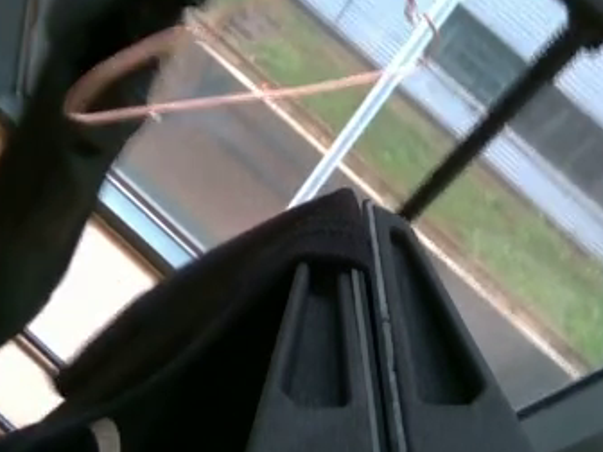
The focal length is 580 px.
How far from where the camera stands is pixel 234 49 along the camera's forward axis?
1.164 meters

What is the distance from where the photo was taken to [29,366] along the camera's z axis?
1156 mm

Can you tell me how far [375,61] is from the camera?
105.1 centimetres

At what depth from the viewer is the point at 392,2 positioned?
3.217 ft

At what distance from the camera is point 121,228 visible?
4.708ft

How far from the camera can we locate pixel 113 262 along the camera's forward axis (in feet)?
4.515

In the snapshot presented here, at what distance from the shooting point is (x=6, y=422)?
1072mm

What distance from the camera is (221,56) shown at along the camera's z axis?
1.182 m

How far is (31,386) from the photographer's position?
3.717 ft
